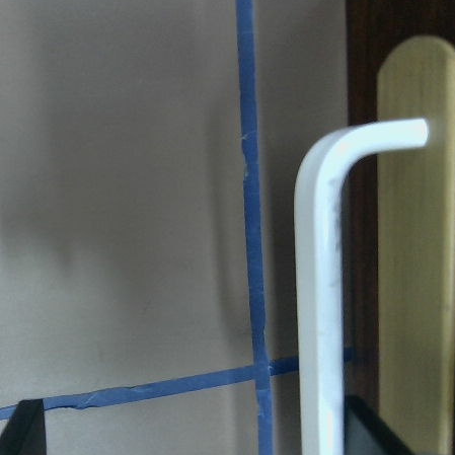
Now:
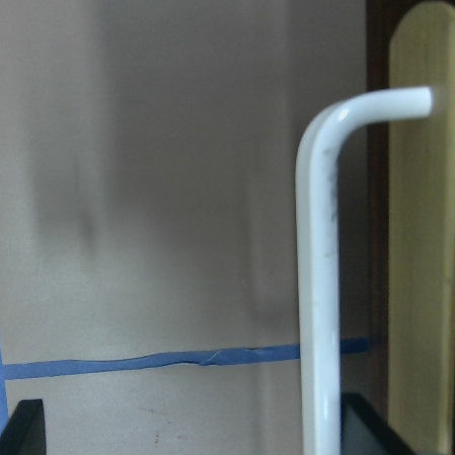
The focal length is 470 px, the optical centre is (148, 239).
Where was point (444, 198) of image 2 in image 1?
moved
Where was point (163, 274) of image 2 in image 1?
[32, 316]
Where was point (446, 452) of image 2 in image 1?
moved
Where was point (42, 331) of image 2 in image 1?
out of view
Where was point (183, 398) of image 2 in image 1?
[62, 444]
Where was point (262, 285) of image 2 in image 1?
[138, 321]
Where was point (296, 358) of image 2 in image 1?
[177, 393]
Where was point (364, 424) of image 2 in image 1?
on the gripper
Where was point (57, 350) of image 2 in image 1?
out of view
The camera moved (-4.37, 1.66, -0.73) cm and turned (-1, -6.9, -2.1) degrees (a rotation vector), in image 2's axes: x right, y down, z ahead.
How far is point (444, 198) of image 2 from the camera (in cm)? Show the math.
Match in image 1: it moved, so can't triangulate
Depth by eye ≈ 13.7 cm
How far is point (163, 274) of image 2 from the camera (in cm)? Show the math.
Match in image 1: (32, 316)
Lens distortion: small
With the camera's turn undone = (32, 316) rotated by (1, 6.9, 2.1) degrees = (88, 303)
Parallax in x = 88 - 163 = -75 px
Pixels from centre = 88 - 148 = -60 px
Depth = (focal length · move right - pixels from centre · move ahead) / parallax = (470 · (-4.37) - (-60) · (-0.73)) / (-75) = (-2053.9 - 43.8) / (-75) = -2097.7 / (-75) = 28.0 cm
